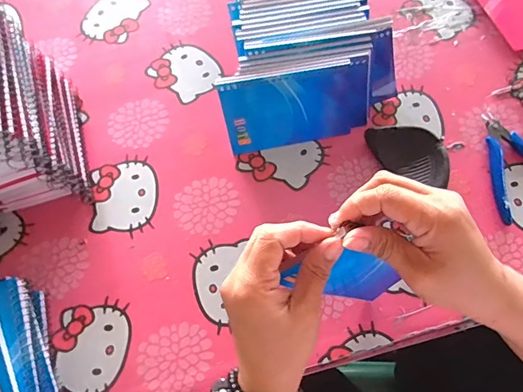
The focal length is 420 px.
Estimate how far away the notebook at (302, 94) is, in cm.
43.1
